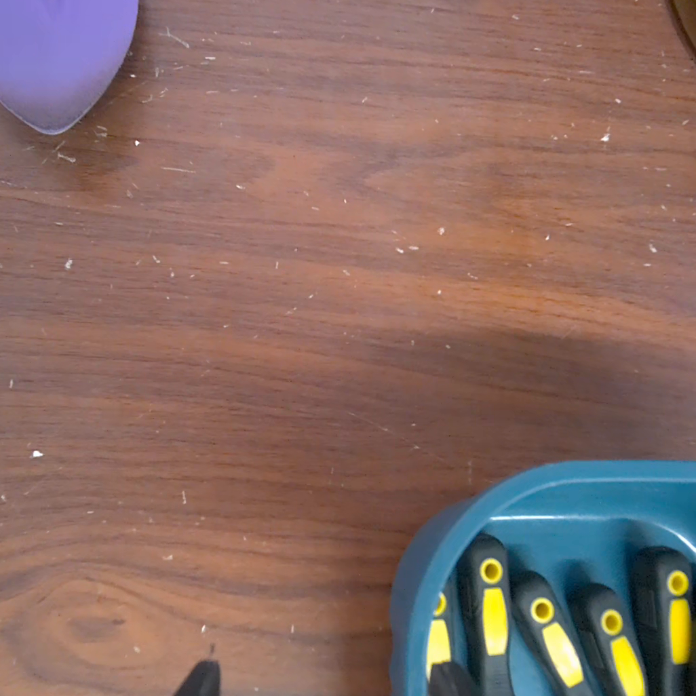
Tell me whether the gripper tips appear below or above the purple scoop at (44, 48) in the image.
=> Below
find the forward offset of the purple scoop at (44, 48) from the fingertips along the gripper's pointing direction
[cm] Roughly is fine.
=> 16 centimetres
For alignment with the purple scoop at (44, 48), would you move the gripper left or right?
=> Left
